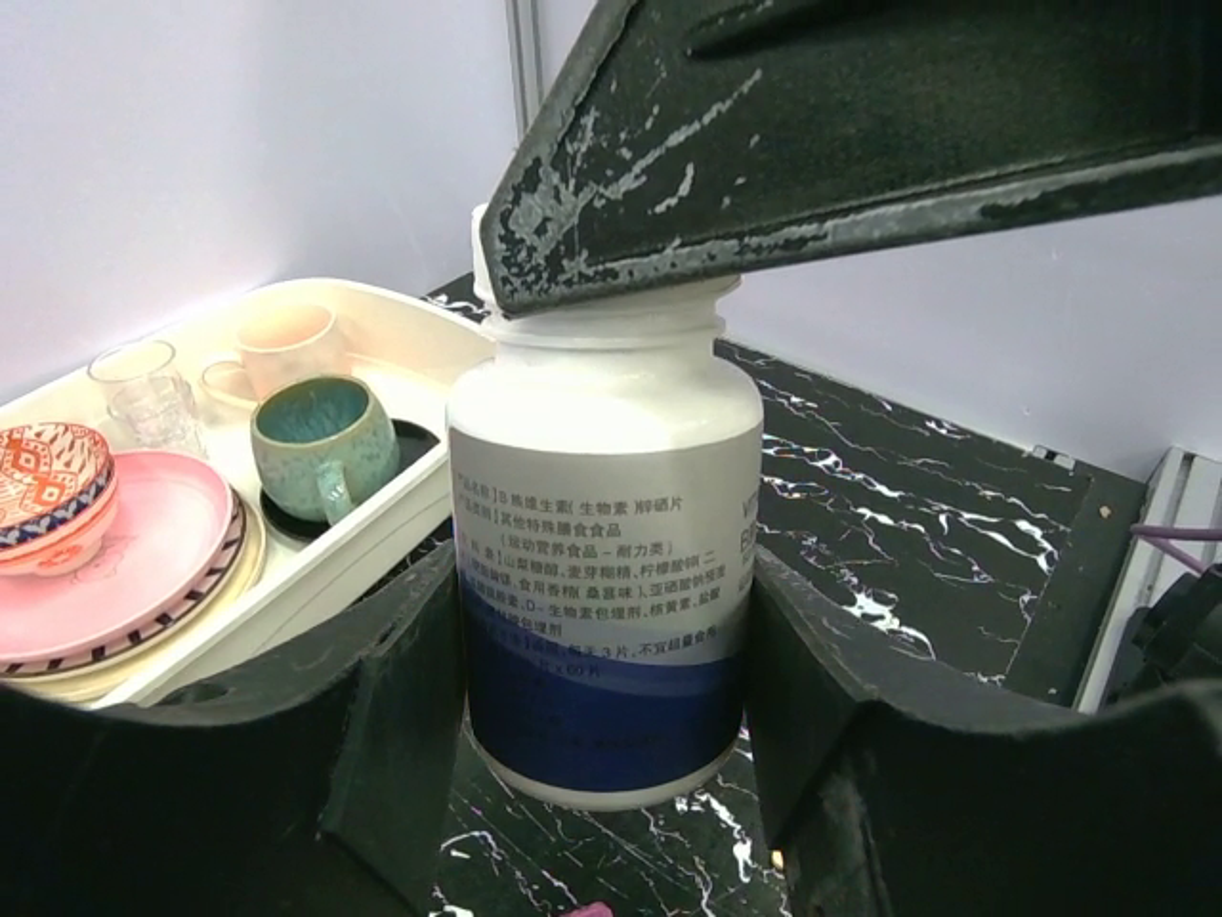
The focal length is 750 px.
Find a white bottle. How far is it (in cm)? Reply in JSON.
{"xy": [604, 438], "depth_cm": 9.7}
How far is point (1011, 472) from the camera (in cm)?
62.6
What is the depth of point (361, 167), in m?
0.750
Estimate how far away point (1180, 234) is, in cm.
55.6
